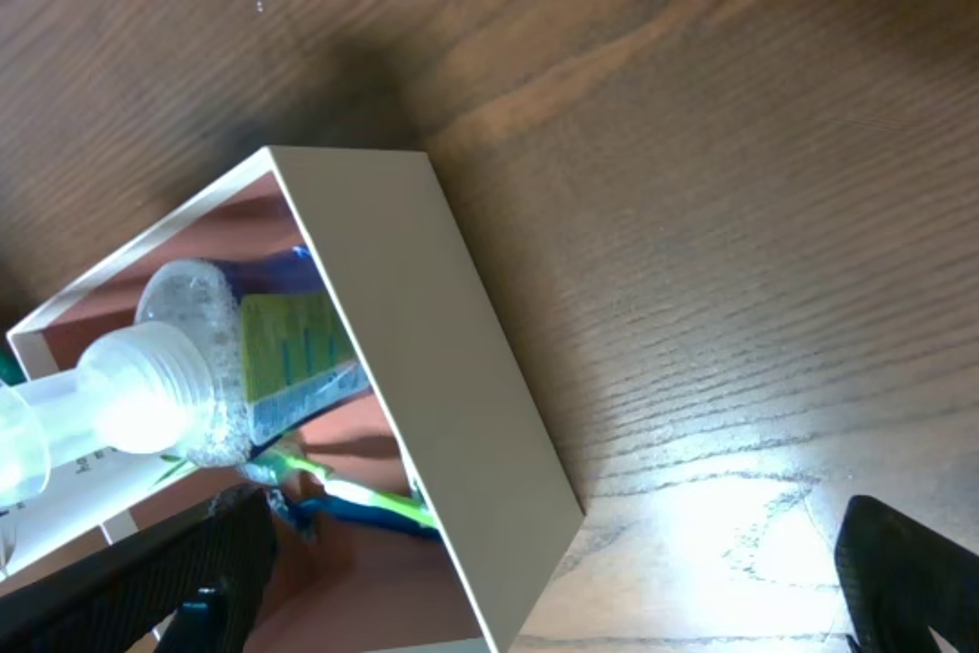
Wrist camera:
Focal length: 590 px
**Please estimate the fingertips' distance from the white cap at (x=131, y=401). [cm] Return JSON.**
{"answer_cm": 15.6}

